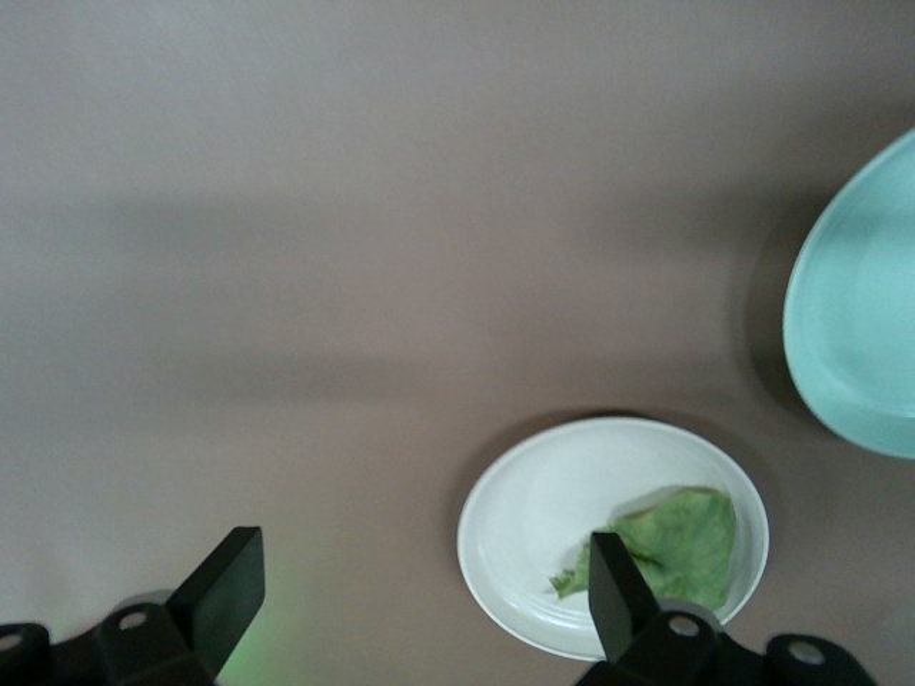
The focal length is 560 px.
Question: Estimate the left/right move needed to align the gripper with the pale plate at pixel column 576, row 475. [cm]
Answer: Right by 8.6cm.

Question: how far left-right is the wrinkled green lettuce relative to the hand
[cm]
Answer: Right by 14.9cm.

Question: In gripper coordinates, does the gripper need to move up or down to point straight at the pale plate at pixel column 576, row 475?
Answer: Down.

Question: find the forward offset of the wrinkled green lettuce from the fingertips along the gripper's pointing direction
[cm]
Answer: 18.4cm.

